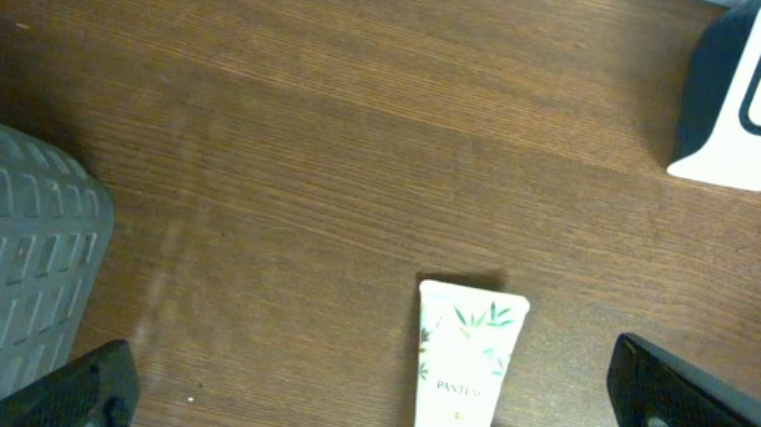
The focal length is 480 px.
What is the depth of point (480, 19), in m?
0.371
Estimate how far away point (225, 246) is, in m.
0.356
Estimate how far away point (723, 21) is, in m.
0.337
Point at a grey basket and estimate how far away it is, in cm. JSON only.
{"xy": [6, 206], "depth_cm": 21.5}
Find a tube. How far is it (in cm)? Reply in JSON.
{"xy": [472, 318], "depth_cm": 33.4}
